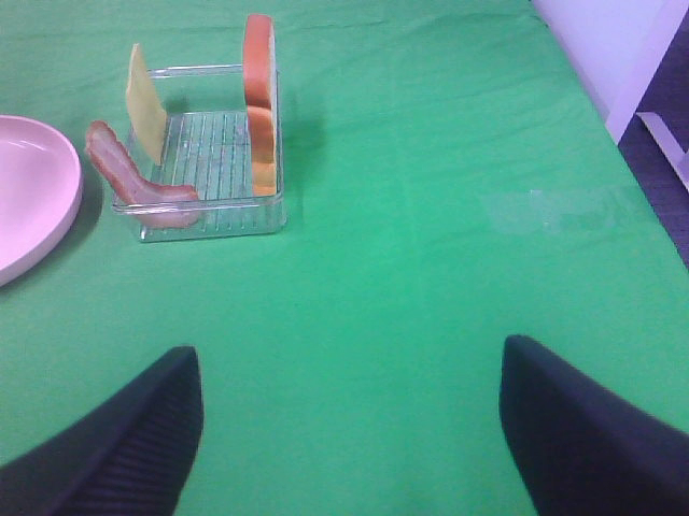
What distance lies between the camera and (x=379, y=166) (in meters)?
0.52

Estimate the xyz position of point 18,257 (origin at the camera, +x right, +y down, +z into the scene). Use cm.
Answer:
(-24.5, 1.4, 40.9)

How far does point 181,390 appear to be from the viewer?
10.5 centimetres

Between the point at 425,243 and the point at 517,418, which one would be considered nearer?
the point at 517,418

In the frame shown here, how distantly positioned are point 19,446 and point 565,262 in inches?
16.41

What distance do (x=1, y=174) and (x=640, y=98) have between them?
0.70 meters

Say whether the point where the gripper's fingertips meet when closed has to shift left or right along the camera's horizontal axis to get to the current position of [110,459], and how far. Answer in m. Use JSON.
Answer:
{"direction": "left", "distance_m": 0.033}

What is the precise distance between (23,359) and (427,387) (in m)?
0.29

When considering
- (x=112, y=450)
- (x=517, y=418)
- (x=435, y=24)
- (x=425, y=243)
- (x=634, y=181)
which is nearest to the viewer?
(x=112, y=450)

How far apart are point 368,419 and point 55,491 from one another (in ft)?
1.02

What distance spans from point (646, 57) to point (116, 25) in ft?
2.07

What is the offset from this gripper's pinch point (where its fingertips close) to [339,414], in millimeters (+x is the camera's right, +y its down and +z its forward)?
(-4, 87, 241)

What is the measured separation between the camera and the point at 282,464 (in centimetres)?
34.1

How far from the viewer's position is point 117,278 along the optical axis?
17.00 inches

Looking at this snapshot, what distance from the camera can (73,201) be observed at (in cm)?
45.0

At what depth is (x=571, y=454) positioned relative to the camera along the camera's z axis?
0.09 m

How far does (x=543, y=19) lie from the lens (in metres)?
0.69

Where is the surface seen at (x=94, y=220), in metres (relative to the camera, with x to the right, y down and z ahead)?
(-0.217, -0.016, 0.470)

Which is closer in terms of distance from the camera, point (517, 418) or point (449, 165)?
point (517, 418)

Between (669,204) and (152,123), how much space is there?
44.86 inches

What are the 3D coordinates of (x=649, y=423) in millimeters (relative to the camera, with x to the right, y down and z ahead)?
(46, 28, 82)

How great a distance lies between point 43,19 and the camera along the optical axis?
2.238 ft

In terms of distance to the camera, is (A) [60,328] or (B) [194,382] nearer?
(B) [194,382]

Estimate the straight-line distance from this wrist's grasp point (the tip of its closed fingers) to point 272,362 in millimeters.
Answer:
276

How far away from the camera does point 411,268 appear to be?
0.44 m

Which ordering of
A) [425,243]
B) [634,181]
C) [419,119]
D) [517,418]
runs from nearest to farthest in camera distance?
[517,418] → [425,243] → [634,181] → [419,119]

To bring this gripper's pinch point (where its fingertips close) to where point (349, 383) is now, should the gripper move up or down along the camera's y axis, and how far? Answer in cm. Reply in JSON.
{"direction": "down", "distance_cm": 7.0}
